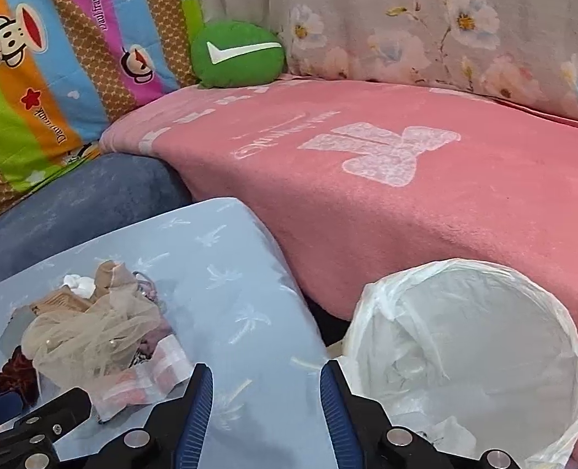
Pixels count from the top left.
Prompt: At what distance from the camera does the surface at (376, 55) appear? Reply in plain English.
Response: Its depth is about 964 mm.

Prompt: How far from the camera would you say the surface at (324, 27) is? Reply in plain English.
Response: About 998 mm.

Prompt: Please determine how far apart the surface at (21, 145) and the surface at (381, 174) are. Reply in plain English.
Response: Around 982 mm.

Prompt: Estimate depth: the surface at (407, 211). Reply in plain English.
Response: 401 mm from the camera.

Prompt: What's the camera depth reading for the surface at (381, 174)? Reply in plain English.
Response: About 464 mm from the camera.

